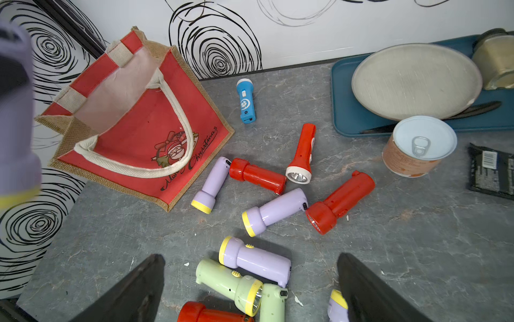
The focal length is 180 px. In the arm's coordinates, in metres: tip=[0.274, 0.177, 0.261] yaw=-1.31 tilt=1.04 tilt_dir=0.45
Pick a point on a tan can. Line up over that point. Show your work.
Tan can: at (422, 142)
Going straight down, the gripper lands at: (297, 274)
Offset right in the picture ≈ 0.212 m
Offset up in the picture ≈ 0.161 m
Picture right, in the arm's axes = (cos(yaw), sin(yaw)) = (cos(-1.31), sin(-1.31)) = (0.258, -0.966)
Picture up, in the arm's axes = (-sin(yaw), cos(yaw)) = (0.966, 0.258)
Move = offset right × picture right + offset up × picture up = 0.212 × (0.258, -0.966) + 0.161 × (0.966, 0.258) = (0.210, -0.163) m
Target = tip + move = (0.274, 0.177) + (0.210, -0.163) = (0.484, 0.014) m
Length of the move = √(0.210² + (-0.163)²) = 0.266 m
Lined up before the move (within 0.02 m)? 0.266 ≥ 0.02, so no
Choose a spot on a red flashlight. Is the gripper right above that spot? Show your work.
Red flashlight: at (324, 212)
Going straight down, the gripper lands at: (297, 274)
Offset right in the picture ≈ 0.056 m
Offset up in the picture ≈ 0.079 m
Picture right, in the arm's axes = (cos(yaw), sin(yaw)) = (cos(-1.31), sin(-1.31)) = (0.258, -0.966)
Picture up, in the arm's axes = (-sin(yaw), cos(yaw)) = (0.966, 0.258)
Move = offset right × picture right + offset up × picture up = 0.056 × (0.258, -0.966) + 0.079 × (0.966, 0.258) = (0.091, -0.034) m
Target = tip + move = (0.274, 0.177) + (0.091, -0.034) = (0.365, 0.143) m
Length of the move = √(0.091² + (-0.034)²) = 0.097 m
Lined up (within 0.02 m)? 0.097 ≥ 0.02, so no
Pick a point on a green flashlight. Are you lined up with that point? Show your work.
Green flashlight: at (223, 280)
Going straight down, the gripper lands at: (297, 274)
Offset right in the picture ≈ -0.117 m
Offset up in the picture ≈ -0.009 m
Picture right, in the arm's axes = (cos(yaw), sin(yaw)) = (cos(-1.31), sin(-1.31)) = (0.258, -0.966)
Picture up, in the arm's axes = (-sin(yaw), cos(yaw)) = (0.966, 0.258)
Move = offset right × picture right + offset up × picture up = -0.117 × (0.258, -0.966) + (-0.009) × (0.966, 0.258) = (-0.039, 0.111) m
Target = tip + move = (0.274, 0.177) + (-0.039, 0.111) = (0.235, 0.288) m
Length of the move = √((-0.039)² + 0.111²) = 0.118 m
Lined up (within 0.02 m)? 0.118 ≥ 0.02, so no
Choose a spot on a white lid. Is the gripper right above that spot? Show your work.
White lid: at (429, 128)
Going straight down, the gripper lands at: (297, 274)
Offset right in the picture ≈ 0.228 m
Offset up in the picture ≈ 0.181 m
Picture right, in the arm's axes = (cos(yaw), sin(yaw)) = (cos(-1.31), sin(-1.31)) = (0.258, -0.966)
Picture up, in the arm's axes = (-sin(yaw), cos(yaw)) = (0.966, 0.258)
Move = offset right × picture right + offset up × picture up = 0.228 × (0.258, -0.966) + 0.181 × (0.966, 0.258) = (0.234, -0.174) m
Target = tip + move = (0.274, 0.177) + (0.234, -0.174) = (0.508, 0.003) m
Length of the move = √(0.234² + (-0.174)²) = 0.292 m
Lined up (within 0.02 m)? 0.292 ≥ 0.02, so no
